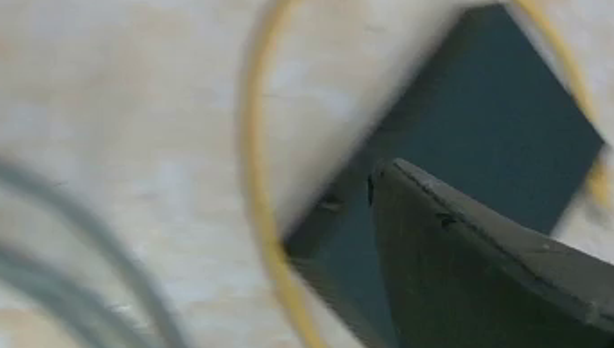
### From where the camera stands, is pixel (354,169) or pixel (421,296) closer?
Should be pixel (421,296).

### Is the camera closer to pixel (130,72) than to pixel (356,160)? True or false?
true

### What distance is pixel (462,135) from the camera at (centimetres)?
Roughly 36.6 centimeters.

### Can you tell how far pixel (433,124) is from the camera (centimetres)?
Approximately 35.7 centimeters.

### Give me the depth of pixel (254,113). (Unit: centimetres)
Its depth is about 33.2 centimeters.

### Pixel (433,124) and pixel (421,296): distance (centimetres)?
Estimated: 23.3 centimeters.

